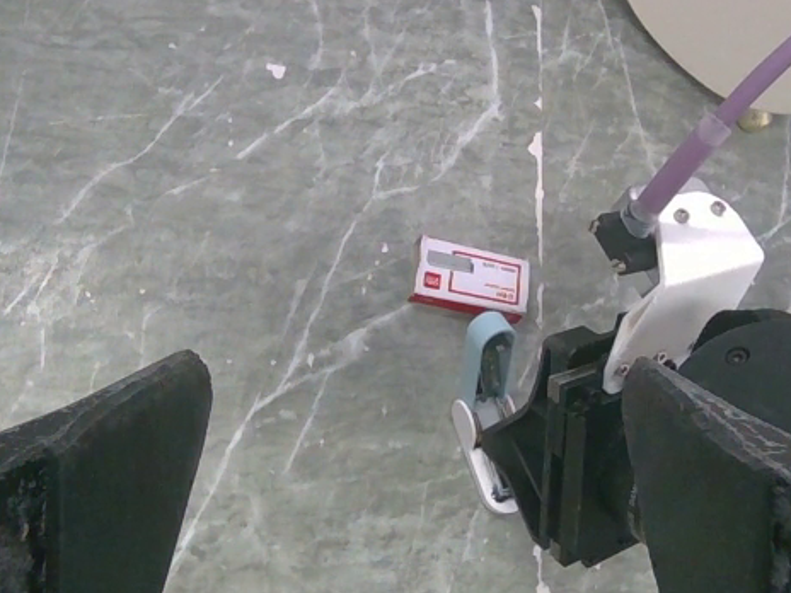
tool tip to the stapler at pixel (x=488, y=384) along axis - 12 centimeters
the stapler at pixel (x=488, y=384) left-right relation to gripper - right
